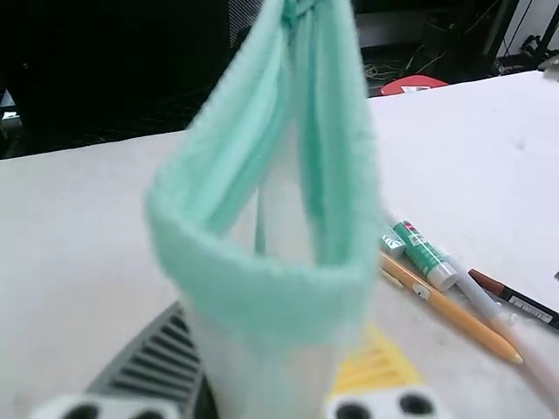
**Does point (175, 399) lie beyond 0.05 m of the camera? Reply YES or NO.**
YES

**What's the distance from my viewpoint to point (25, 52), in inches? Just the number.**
19.2

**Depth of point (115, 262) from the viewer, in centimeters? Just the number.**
30.9

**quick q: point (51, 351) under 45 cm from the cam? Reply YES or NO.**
YES

